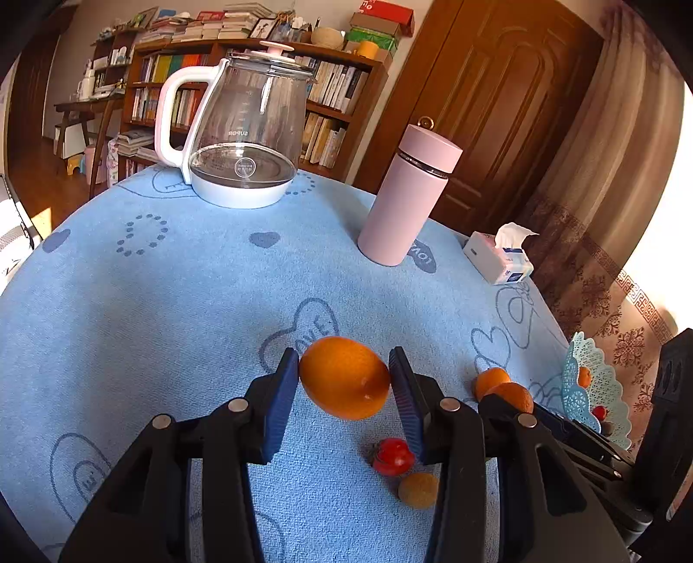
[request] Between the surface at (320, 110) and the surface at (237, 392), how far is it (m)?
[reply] 1.098 metres
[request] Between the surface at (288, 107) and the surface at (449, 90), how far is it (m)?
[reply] 1.071 metres
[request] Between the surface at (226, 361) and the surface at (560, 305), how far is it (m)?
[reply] 1.109 metres
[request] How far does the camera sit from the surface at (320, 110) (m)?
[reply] 0.917 metres
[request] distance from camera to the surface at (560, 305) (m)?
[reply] 0.779 metres
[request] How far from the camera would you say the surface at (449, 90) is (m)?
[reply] 0.895 metres
